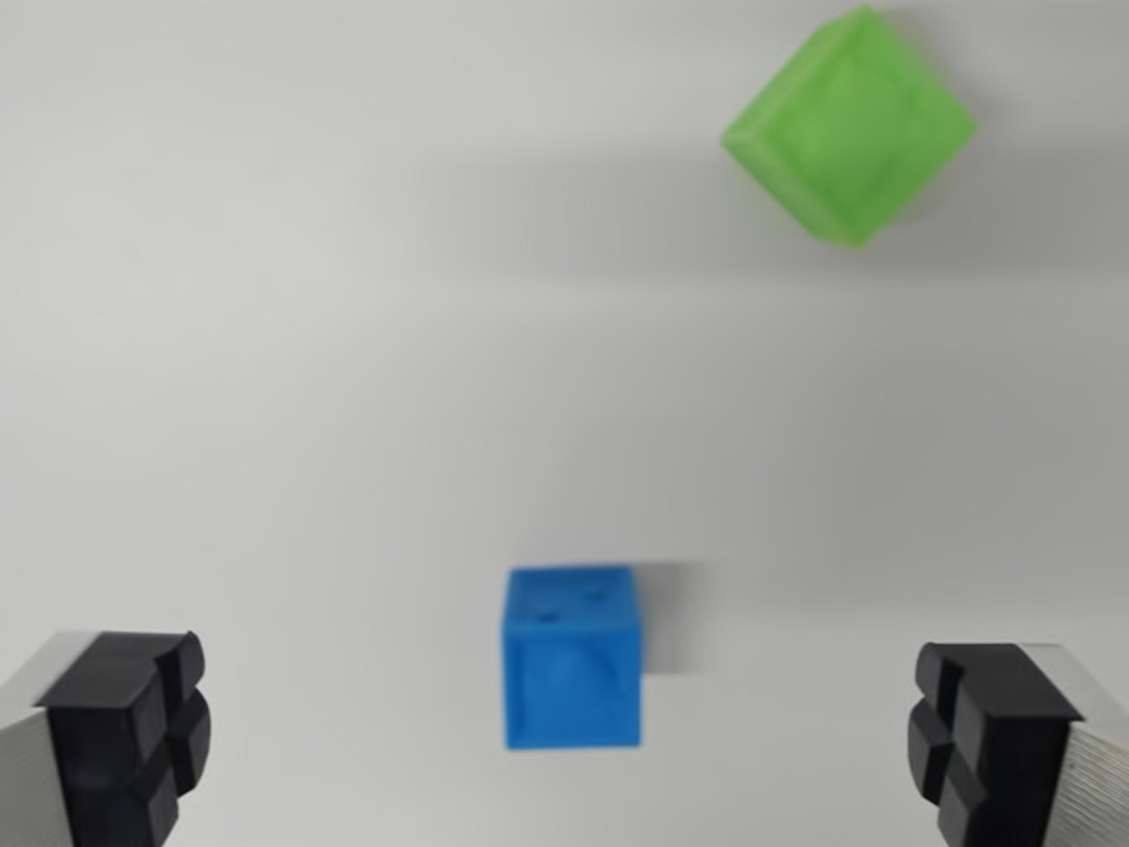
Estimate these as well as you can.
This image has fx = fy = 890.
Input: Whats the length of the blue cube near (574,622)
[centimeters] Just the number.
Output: 7.4
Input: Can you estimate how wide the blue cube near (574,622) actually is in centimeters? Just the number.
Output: 5.2
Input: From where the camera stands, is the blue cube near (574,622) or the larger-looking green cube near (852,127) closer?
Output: larger-looking green cube
